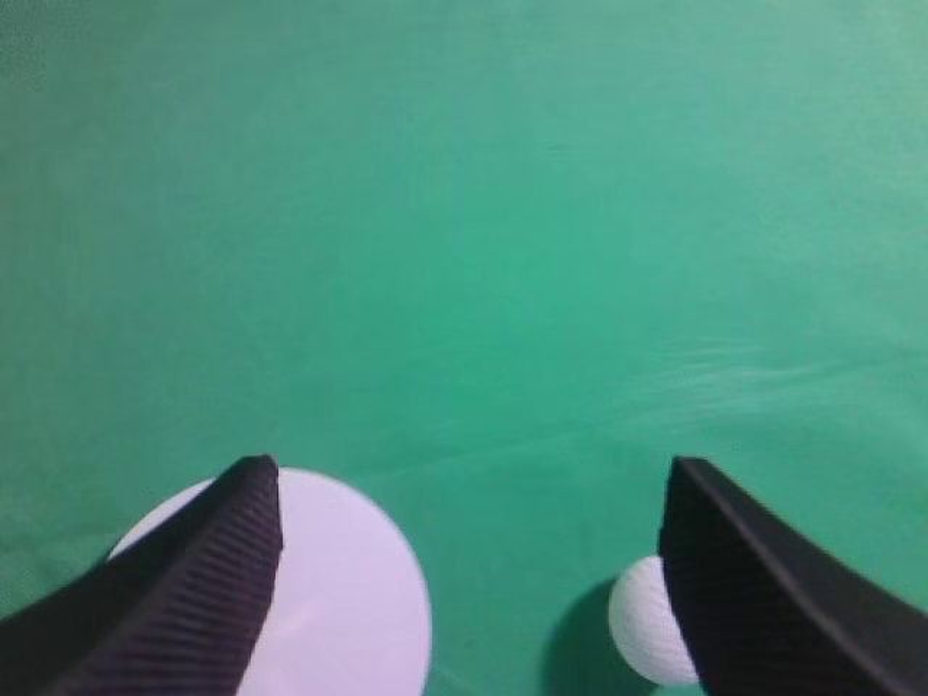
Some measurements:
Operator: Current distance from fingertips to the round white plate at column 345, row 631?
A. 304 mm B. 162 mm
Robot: B
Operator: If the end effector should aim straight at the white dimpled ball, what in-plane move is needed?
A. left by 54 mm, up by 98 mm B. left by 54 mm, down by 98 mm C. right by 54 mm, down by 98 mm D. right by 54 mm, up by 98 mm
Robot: C
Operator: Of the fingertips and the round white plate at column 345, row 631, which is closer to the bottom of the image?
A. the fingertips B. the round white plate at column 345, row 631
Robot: B
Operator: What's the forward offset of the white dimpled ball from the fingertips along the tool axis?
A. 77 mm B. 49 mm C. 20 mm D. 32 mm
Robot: A
